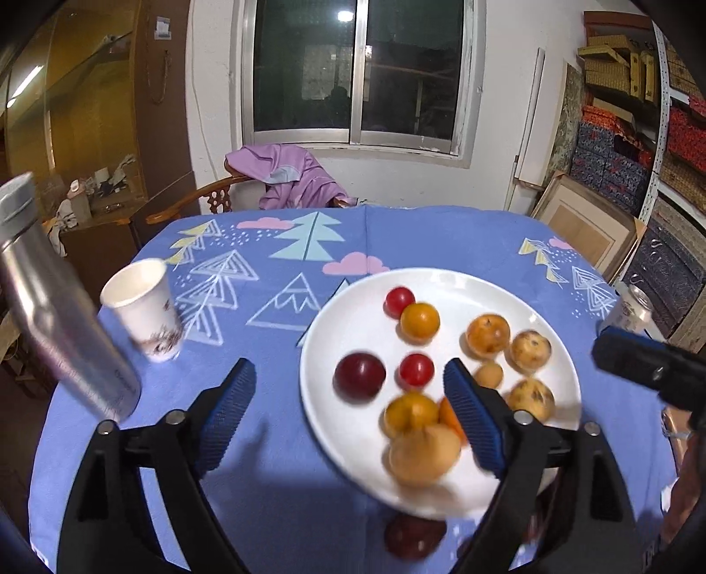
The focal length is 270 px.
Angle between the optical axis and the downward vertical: 50 deg
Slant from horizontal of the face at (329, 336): 45 deg
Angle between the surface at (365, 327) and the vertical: 70 deg
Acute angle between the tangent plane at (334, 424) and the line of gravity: 39 deg
